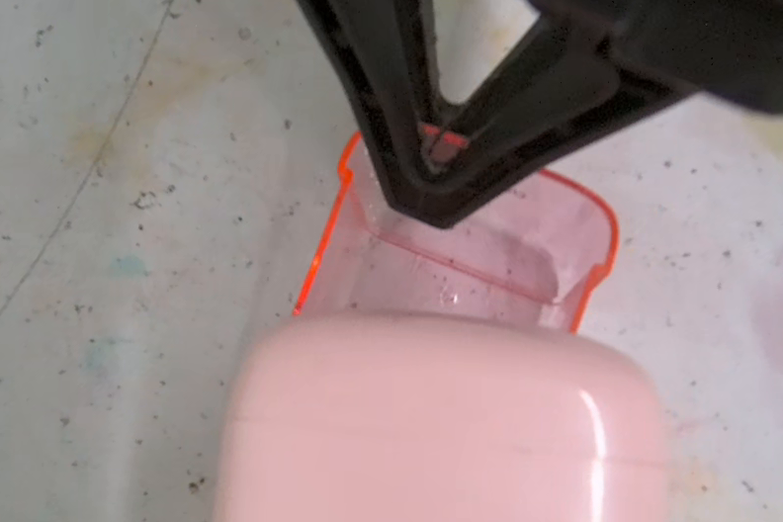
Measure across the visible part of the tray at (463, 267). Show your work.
Actual span ≈ 6.7 cm
Opposite edges: (326, 224), (604, 278)
Span in the image = √((604 − 326)² + (278 − 224)²) = 283 px
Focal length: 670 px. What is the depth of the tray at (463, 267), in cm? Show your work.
Distance = focal length × actual span / span in the image = 670 × 6.7 / 283 = 15.9 cm
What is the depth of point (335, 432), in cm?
7.5
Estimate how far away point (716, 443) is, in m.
0.152
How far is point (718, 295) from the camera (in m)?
0.157
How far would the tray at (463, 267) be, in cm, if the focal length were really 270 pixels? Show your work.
Distance = focal length × actual span / span in the image = 270 × 6.7 / 283 = 6.4 cm
